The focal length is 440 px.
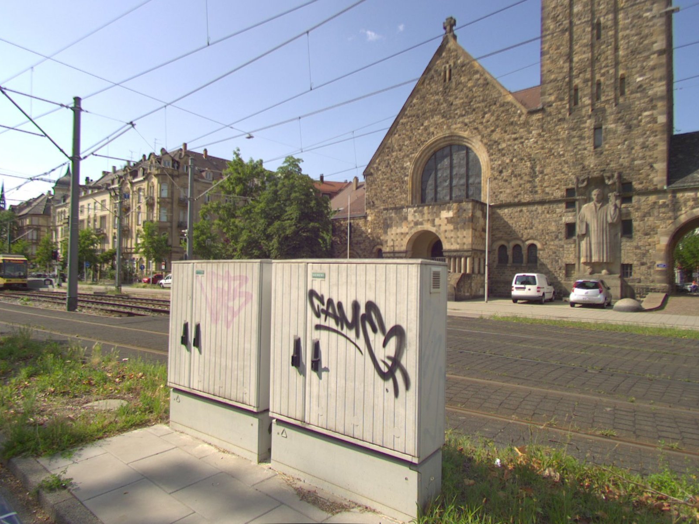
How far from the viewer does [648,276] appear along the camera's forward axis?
27738 mm

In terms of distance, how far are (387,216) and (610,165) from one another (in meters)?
15.0

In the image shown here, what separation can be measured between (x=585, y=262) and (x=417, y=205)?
458 inches

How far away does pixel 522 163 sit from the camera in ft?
106

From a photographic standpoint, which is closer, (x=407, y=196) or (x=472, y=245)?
(x=472, y=245)

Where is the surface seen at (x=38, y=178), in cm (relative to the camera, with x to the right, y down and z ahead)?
(-1876, -489, 2493)

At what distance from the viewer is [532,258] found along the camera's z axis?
32.2 metres

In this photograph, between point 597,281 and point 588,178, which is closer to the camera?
point 597,281

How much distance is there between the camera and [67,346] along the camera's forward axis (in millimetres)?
7415

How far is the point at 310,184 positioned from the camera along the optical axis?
38.7 meters

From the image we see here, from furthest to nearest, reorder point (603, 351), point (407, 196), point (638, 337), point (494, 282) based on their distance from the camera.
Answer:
point (407, 196) > point (494, 282) > point (638, 337) > point (603, 351)

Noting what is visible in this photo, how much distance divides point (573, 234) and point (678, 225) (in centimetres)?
543

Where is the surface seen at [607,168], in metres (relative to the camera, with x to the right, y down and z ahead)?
(16.43, -5.80, 29.21)

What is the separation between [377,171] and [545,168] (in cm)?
1422

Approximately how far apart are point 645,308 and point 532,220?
34.4 feet

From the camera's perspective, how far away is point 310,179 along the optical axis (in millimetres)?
39033

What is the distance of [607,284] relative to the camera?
28500 mm

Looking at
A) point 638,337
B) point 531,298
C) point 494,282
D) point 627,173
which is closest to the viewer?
point 638,337

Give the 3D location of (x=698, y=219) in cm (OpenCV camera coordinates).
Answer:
(2208, -263, 2938)

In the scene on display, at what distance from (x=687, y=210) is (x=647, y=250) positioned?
2.91m

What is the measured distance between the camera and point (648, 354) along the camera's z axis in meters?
8.48

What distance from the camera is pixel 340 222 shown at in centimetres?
4264

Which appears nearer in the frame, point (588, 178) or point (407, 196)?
point (588, 178)
